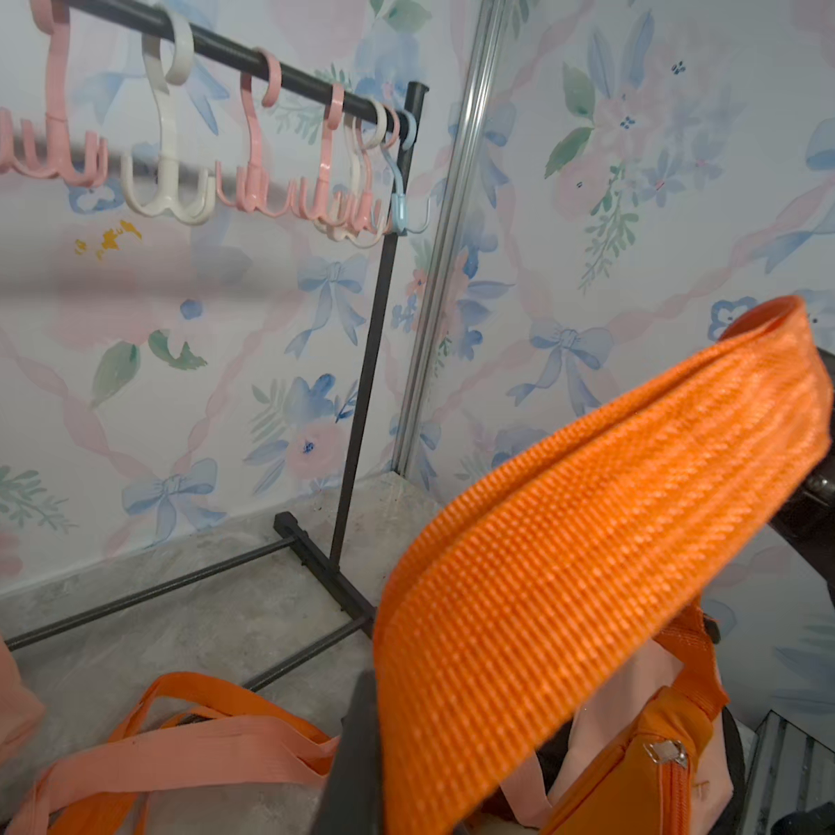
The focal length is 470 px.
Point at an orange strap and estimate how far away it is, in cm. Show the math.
Position in the image: (719, 459)
Opposite edges: (382, 733), (808, 324)
Span in pixels = sqrt((808 - 382)^2 + (733 - 324)^2) = 591 px
Actual span: about 9.7 cm
Distance from the camera = focal length * actual span / span in pixels = 470 * 9.7 / 591 = 7.7 cm
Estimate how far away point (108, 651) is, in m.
0.539
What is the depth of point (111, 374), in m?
0.596
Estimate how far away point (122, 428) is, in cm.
63.0
